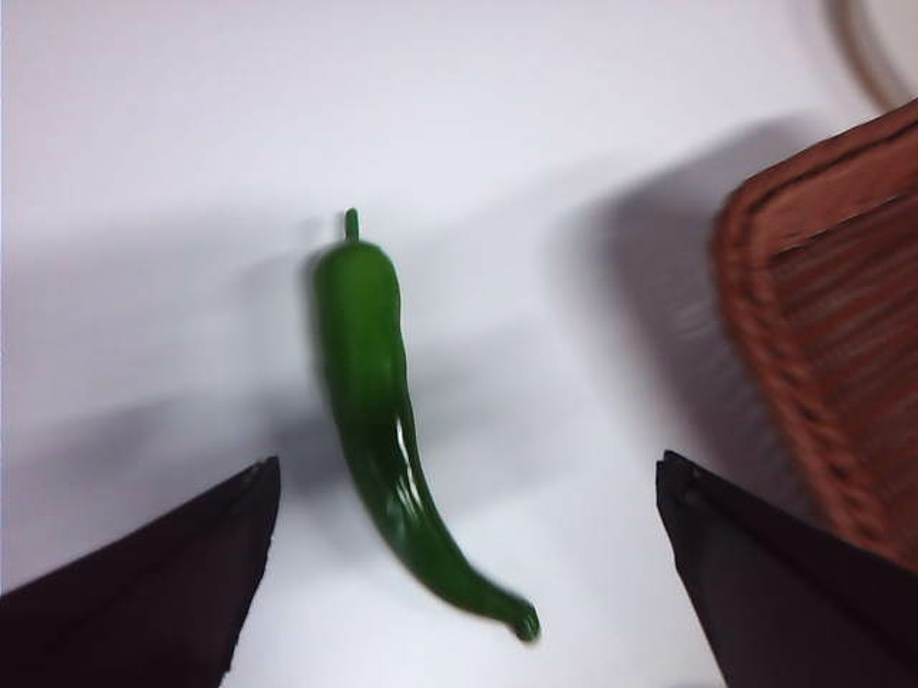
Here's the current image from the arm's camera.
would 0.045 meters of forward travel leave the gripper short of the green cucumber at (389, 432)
Yes.
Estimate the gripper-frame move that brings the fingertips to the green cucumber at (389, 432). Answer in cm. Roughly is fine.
The TCP reaches the green cucumber at (389, 432) after a tool-frame translation of 3 centimeters to the left, 4 centimeters down and 9 centimeters forward.
